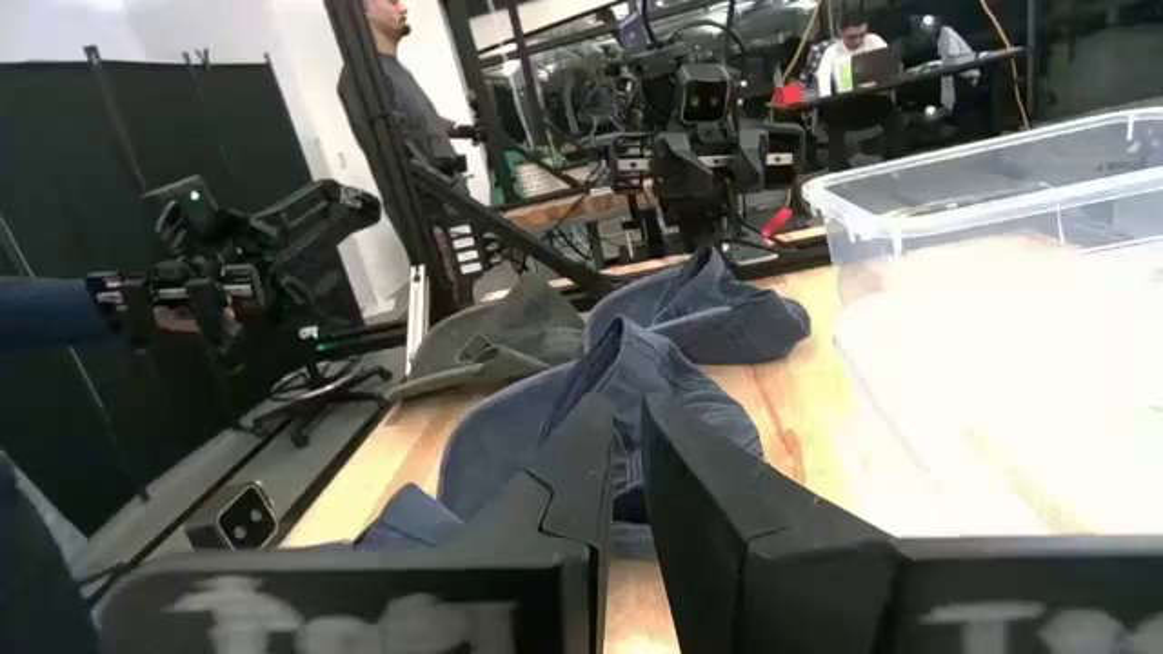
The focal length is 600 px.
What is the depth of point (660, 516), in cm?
9.2
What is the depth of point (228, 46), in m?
3.27
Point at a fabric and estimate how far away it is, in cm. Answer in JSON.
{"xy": [729, 320], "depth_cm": 52.7}
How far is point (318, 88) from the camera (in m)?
3.85
